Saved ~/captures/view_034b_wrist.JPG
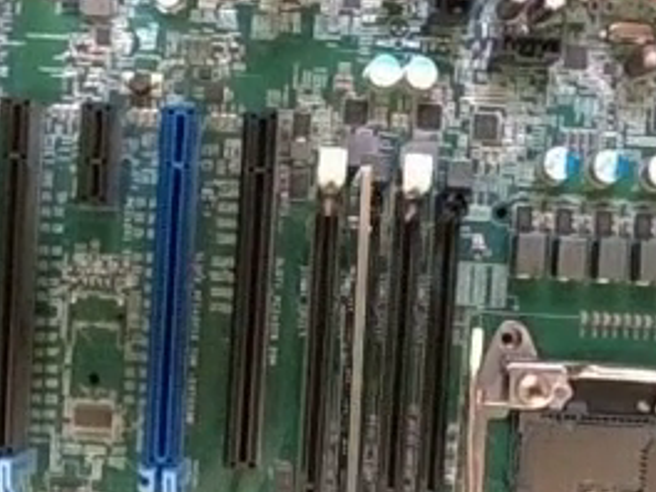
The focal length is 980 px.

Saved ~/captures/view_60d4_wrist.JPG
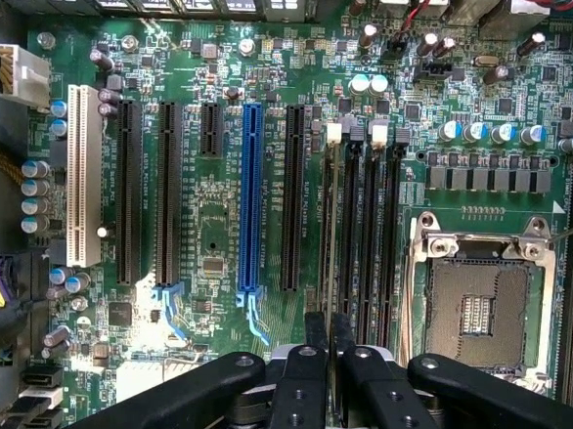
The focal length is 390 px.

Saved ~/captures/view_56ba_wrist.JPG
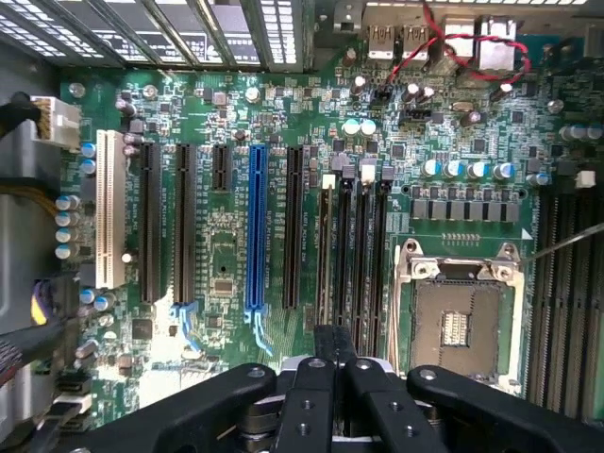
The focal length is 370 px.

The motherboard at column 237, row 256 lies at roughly 0.213 m from the camera.
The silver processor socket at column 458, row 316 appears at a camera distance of 0.213 m.
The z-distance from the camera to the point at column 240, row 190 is 0.211 m.
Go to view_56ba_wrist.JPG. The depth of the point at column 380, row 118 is 0.208 m.
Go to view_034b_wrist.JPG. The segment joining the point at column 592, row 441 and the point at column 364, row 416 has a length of 0.060 m.
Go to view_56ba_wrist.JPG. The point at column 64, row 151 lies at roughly 0.210 m from the camera.
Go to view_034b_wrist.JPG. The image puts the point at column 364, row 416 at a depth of 0.249 m.
